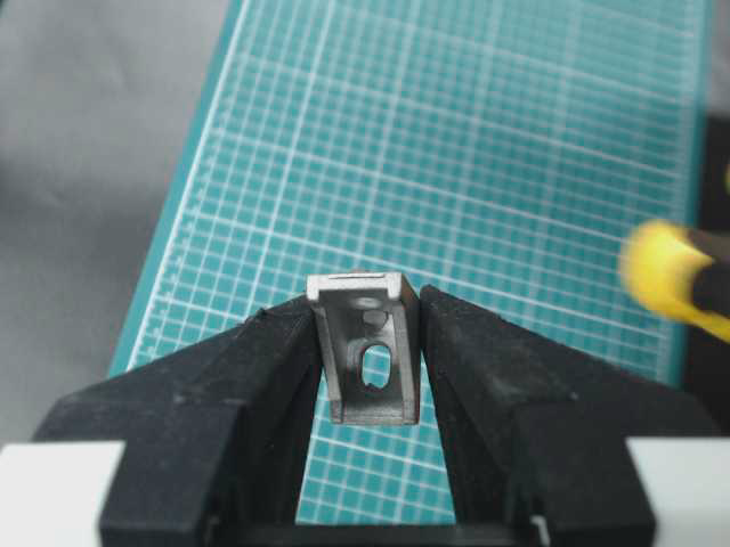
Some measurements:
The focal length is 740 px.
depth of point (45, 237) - 40.6 cm
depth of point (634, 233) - 44.0 cm
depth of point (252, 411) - 9.0 cm
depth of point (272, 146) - 42.5 cm
